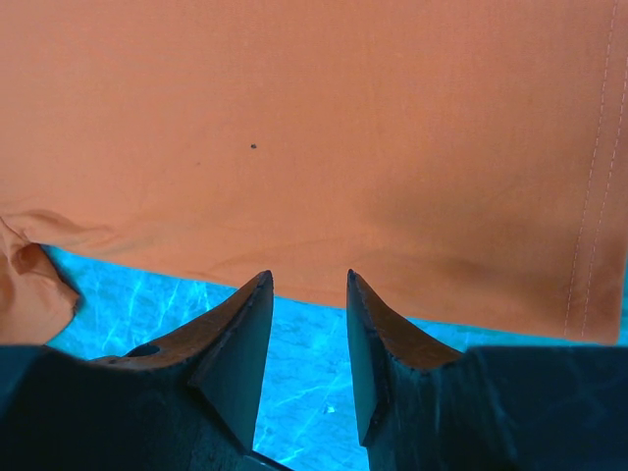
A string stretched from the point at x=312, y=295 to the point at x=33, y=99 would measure 23.8 cm.
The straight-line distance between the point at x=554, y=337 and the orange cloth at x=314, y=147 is 14.3 cm.
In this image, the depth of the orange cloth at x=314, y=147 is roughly 19.2 cm.
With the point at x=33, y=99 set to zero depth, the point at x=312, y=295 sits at -4.4 cm.
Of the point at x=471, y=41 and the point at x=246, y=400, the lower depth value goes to the point at x=246, y=400.
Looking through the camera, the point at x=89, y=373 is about 4.1 cm away.
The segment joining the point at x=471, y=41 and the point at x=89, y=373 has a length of 16.4 cm.
